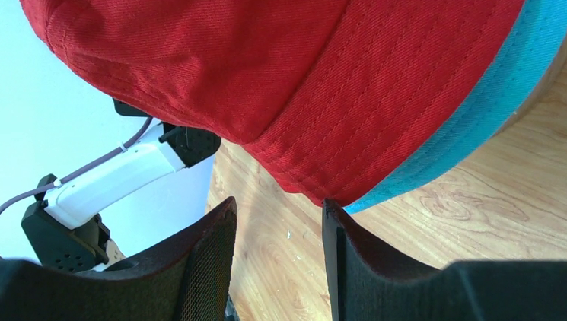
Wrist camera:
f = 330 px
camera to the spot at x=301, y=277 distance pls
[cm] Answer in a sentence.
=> From the viewpoint of this photo, the spot at x=301, y=277 is 42.5 cm away.
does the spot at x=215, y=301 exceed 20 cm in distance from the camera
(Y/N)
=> N
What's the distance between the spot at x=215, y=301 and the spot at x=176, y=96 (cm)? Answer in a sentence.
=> Between the spot at x=215, y=301 and the spot at x=176, y=96, the distance is 7.5 cm.
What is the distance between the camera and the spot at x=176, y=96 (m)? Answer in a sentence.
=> The spot at x=176, y=96 is at a depth of 0.124 m.
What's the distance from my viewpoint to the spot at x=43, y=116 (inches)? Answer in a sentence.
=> Seen from the camera, the spot at x=43, y=116 lies at a depth of 29.4 in.
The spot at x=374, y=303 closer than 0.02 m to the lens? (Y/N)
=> N
